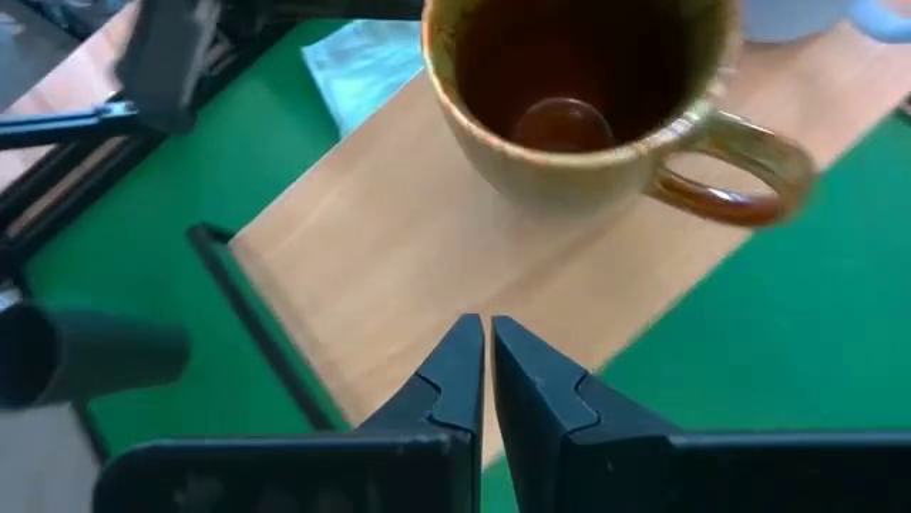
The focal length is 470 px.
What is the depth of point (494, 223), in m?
0.252
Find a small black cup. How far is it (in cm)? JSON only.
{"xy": [77, 354], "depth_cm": 33.4}
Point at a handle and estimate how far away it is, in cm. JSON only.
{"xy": [869, 20], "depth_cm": 20.9}
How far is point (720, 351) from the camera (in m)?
0.353
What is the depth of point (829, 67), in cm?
22.7
